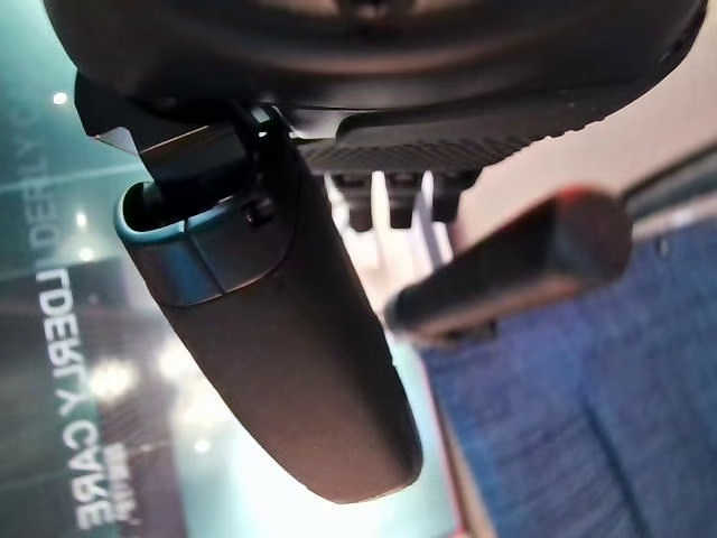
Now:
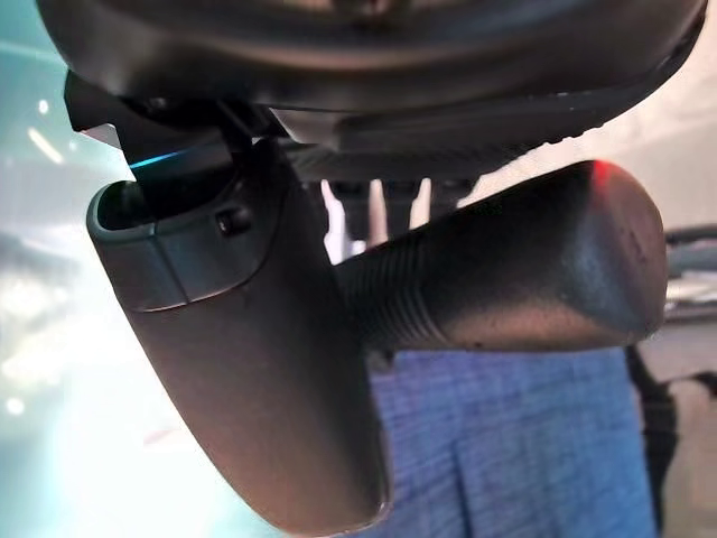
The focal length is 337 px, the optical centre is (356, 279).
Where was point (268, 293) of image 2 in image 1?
moved
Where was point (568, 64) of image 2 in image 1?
on the gripper
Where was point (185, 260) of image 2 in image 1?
moved
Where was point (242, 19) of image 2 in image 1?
on the gripper
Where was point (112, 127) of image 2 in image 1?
on the gripper
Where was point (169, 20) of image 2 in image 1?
on the gripper
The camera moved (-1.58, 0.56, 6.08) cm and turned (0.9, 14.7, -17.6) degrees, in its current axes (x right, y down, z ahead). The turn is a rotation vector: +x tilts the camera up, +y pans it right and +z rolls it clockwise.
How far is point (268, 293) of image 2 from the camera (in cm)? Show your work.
Match in image 1: it moved, so can't triangulate
Depth by eye ≈ 6.1 cm
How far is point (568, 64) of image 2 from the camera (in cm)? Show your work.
Match in image 1: it moves with the camera, so can't triangulate
Depth by eye ≈ 4.7 cm
